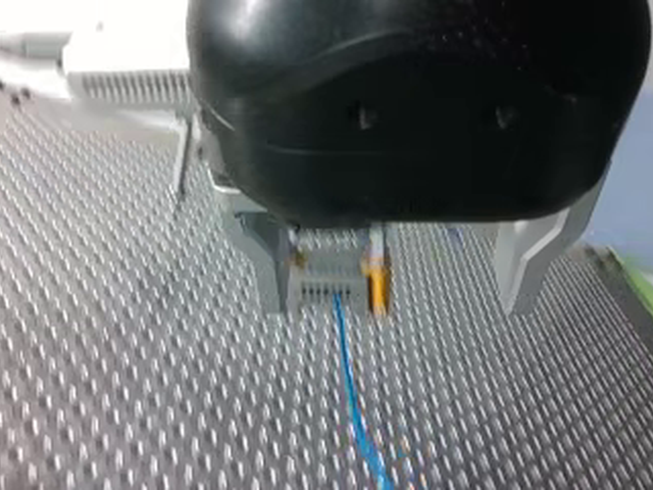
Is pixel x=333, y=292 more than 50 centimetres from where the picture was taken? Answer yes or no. no
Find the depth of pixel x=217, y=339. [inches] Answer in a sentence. The range from the camera to pixel x=217, y=339 is 18.7 inches.
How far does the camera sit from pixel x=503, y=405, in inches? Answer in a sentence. Pixel x=503, y=405 has a depth from the camera of 19.8 inches.
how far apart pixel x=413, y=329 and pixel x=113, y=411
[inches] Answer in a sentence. A straight line from pixel x=413, y=329 to pixel x=113, y=411 would be 10.7 inches long.
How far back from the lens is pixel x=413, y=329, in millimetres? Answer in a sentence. In camera coordinates, pixel x=413, y=329 has a depth of 560 millimetres.
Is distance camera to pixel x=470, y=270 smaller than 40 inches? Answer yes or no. yes
